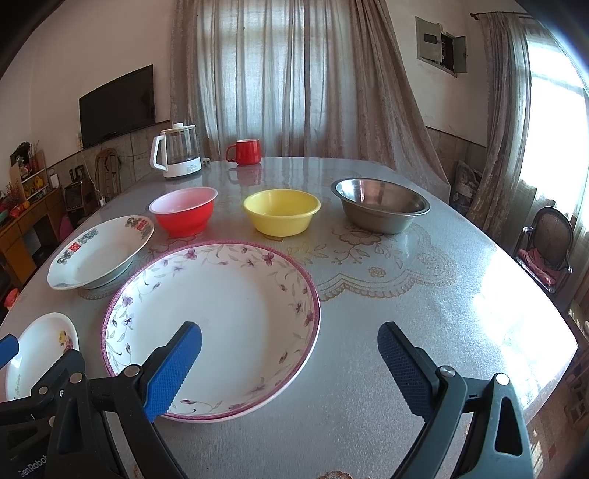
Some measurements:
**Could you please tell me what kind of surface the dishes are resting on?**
They are on a shiny, light grey tabletop with a lacy floral pattern.

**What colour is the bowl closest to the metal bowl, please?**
The bowl closest to the metal one is yellow.

**What distance is the large purple-flowered plate at pixel (221, 313) from the camera at?**
0.205 m

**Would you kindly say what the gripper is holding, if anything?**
Nothing

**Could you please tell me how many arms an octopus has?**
Eight arms

